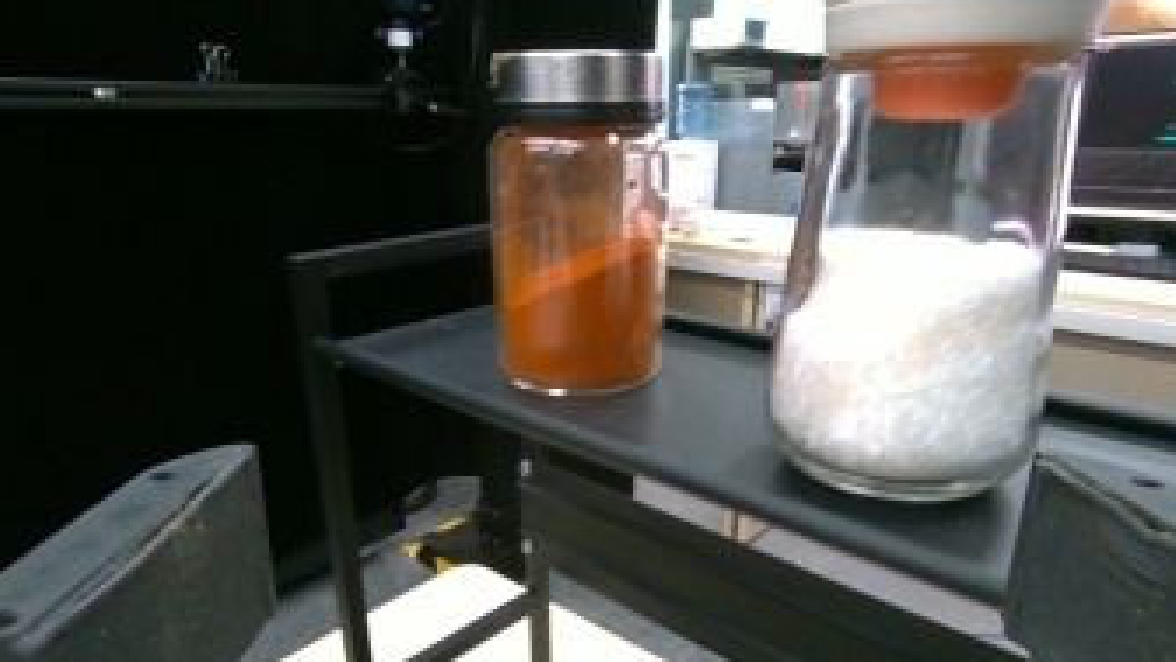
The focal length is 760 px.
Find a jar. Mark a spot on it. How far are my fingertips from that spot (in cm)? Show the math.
Where the fingertips would meet: pixel (623, 461), depth ≈ 11.2 cm
Jar: pixel (575, 145), depth ≈ 22.5 cm
Ahead = object depth - fingertip depth = 22.5 - 11.2 = 11.3 cm
Right of the fingertips ≈ -0.5 cm
Down from the fingertips ≈ -8.7 cm
Distance = √(ahead² + right² + down²) = √(11.3² + (-0.5)² + (-8.7)²) = 14.3 cm
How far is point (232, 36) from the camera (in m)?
1.166
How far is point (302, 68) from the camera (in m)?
1.253
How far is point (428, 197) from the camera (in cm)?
152.2
